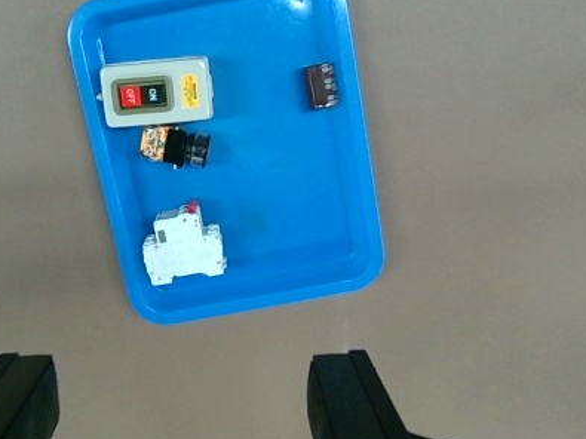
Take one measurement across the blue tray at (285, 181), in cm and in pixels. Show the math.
True size ≈ 26.1 cm
Opposite edges: (98, 169), (362, 116)
Size in pixels = √((362 − 98)² + (169 − 116)²) = 269 px
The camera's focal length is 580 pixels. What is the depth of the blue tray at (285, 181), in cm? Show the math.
Distance from the camera = focal length × true size / size in pixels = 580 × 26.1 / 269 = 56.3 cm
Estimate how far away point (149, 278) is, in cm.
59.0
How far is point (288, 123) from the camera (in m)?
0.582
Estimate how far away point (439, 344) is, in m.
0.631
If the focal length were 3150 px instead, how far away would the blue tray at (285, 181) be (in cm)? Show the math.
Distance from the camera = focal length × true size / size in pixels = 3150 × 26.1 / 269 = 305.6 cm
